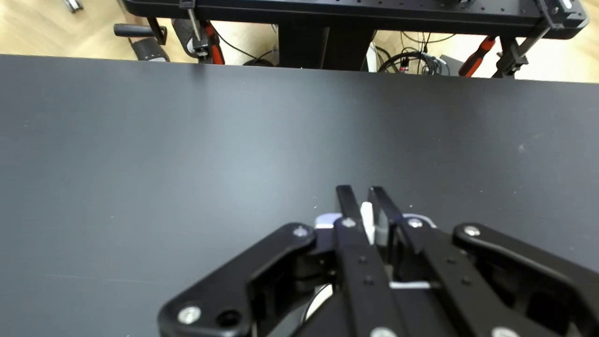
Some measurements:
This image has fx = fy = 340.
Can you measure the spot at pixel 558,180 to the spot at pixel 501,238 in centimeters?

44.1 cm

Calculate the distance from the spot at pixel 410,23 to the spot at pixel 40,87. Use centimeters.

51.5 cm

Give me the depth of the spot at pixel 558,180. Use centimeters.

46.0 cm

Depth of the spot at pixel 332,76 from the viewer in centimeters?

50.0 cm

